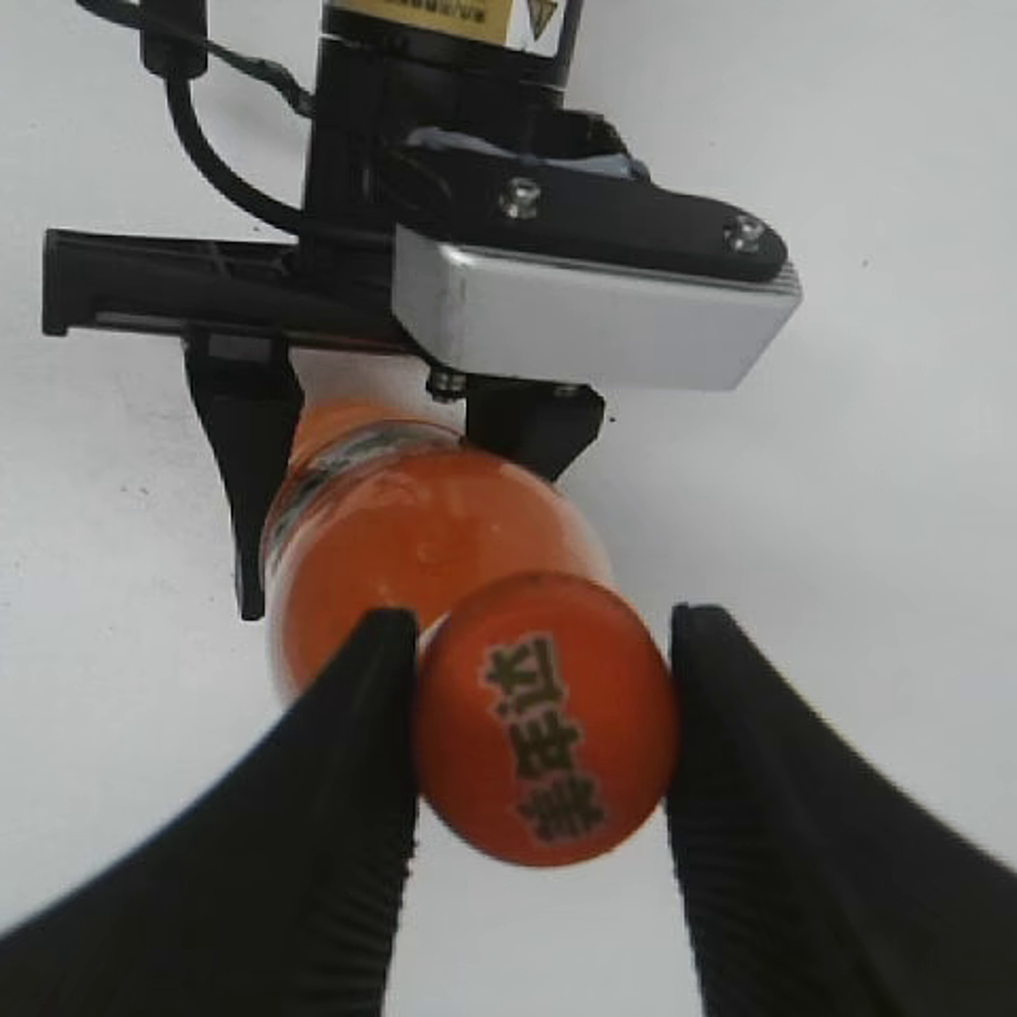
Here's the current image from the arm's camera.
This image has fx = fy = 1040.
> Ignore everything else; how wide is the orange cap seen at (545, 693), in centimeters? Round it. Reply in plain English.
The span of the orange cap seen at (545, 693) from edge to edge is 3 centimetres.
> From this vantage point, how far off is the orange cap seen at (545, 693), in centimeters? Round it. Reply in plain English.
The range from the camera to the orange cap seen at (545, 693) is 10 centimetres.
